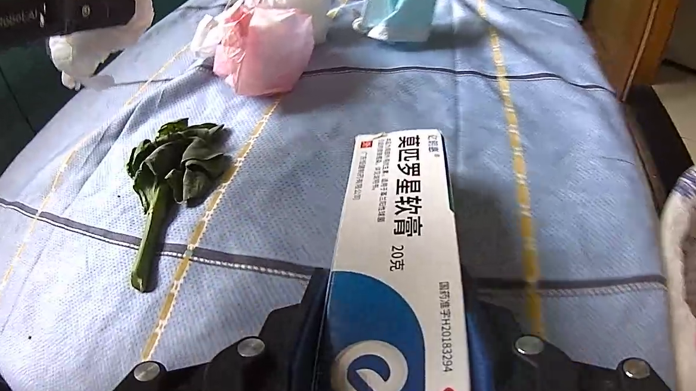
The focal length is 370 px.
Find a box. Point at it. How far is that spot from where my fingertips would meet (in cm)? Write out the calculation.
Where the fingertips would meet: pixel (395, 285), depth ≈ 12.9 cm
Box: pixel (392, 275), depth ≈ 10.4 cm
Ahead = object depth - fingertip depth = 10.4 - 12.9 = -2.5 cm
Right of the fingertips ≈ -0.1 cm
Down from the fingertips ≈ -1.0 cm
Distance = sqrt(ahead^2 + right^2 + down^2) = sqrt((-2.5)^2 + (-0.1)^2 + (-1.0)^2) = 2.7 cm
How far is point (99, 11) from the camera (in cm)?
11.5
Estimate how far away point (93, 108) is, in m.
0.26
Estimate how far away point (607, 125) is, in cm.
21.8
